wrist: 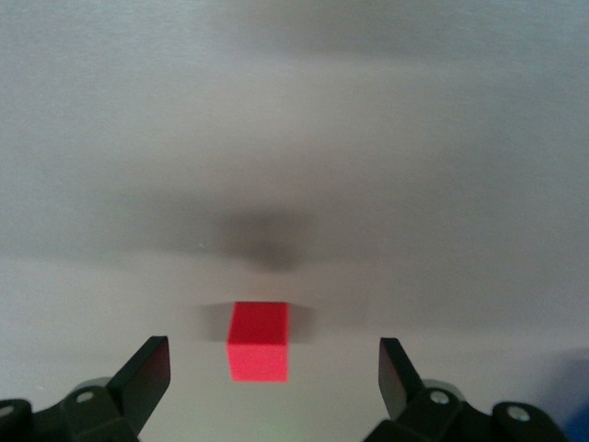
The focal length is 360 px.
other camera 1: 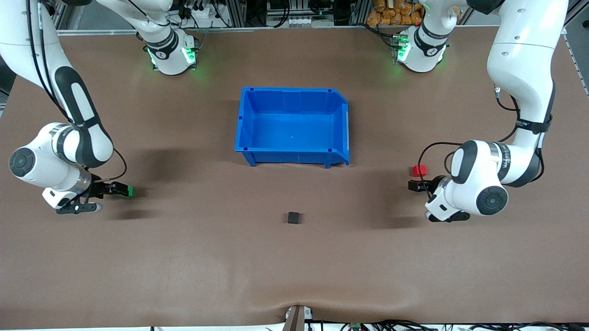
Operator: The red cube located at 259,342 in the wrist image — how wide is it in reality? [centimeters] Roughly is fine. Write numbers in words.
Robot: three centimetres
